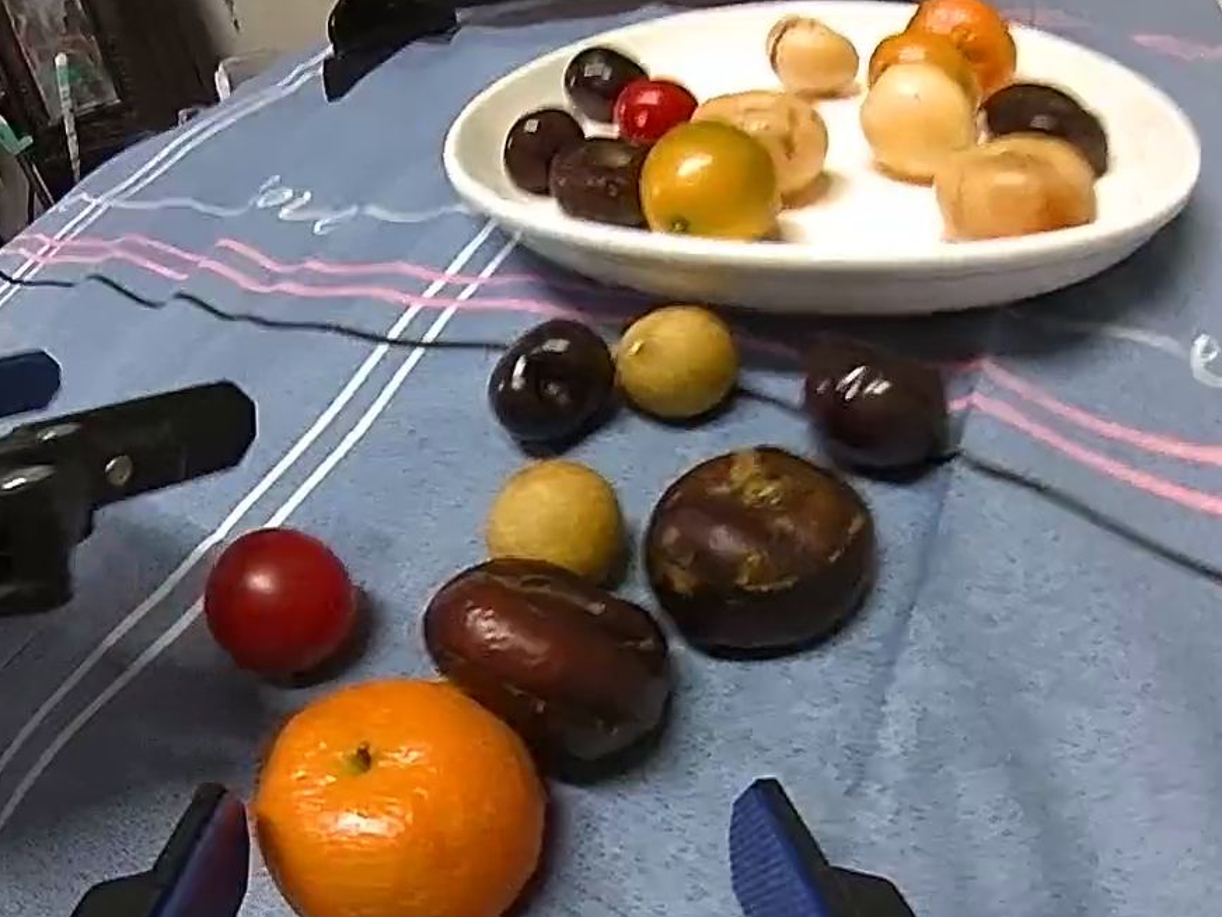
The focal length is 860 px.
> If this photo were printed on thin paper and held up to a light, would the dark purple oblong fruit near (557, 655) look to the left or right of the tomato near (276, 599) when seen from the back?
Left
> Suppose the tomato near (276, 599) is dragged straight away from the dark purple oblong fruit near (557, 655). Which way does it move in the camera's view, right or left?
Left
